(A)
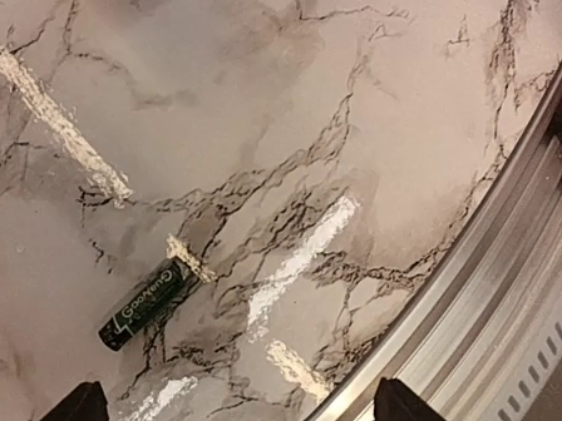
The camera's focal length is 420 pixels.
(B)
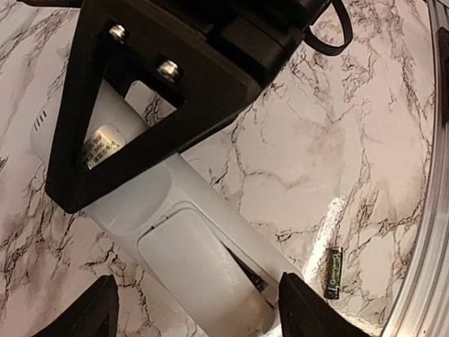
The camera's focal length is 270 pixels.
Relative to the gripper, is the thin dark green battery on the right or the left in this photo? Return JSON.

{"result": "right"}

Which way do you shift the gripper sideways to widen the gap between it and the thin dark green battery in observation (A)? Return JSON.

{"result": "right"}

